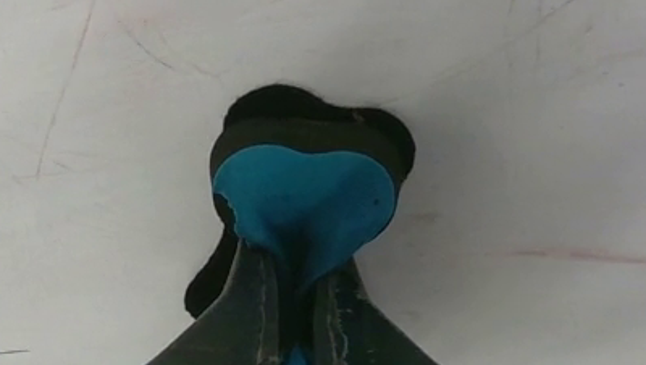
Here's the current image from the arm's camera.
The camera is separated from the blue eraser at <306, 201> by 125 millimetres.
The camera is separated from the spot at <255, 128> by 130 millimetres.
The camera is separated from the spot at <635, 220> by 160 millimetres.
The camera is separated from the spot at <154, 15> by 130 millimetres.
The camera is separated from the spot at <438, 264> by 168 millimetres.
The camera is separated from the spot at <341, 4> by 128 millimetres.
